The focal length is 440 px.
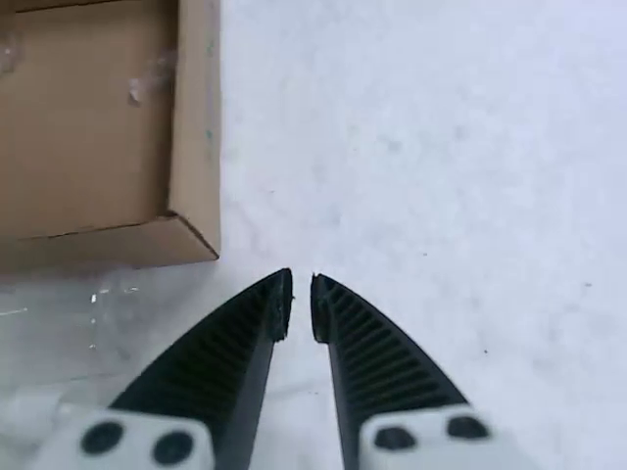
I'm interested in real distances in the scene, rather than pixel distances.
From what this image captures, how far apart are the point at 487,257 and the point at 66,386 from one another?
18.1 cm

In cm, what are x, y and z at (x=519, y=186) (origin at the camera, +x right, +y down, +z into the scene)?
(9.0, -2.2, 20.2)

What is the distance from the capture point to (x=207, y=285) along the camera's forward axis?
7.46 inches

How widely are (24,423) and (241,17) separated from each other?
0.216 meters

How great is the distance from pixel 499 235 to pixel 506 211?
12 millimetres

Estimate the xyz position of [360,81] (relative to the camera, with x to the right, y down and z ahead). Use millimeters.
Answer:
(19, -77, 223)

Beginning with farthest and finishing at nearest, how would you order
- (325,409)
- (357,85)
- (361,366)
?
(357,85) → (325,409) → (361,366)

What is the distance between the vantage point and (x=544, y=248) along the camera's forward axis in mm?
192

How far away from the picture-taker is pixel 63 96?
0.731ft

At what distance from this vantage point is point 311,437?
16.9 cm

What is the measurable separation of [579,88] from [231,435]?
8.91 inches

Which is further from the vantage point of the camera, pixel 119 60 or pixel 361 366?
pixel 119 60

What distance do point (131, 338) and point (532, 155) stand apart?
0.195 m

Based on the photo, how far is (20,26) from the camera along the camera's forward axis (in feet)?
0.759

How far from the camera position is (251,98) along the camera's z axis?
0.222 m

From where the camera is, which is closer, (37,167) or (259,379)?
(259,379)

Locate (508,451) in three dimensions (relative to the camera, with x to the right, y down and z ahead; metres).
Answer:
(0.031, 0.036, 0.074)

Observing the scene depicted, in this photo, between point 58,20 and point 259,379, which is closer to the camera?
point 259,379

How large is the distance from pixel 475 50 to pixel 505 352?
151 millimetres

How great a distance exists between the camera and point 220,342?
0.102 m

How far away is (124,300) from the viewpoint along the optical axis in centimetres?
18.8

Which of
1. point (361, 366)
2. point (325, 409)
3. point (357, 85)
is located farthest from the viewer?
point (357, 85)

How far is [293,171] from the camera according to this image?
207 millimetres
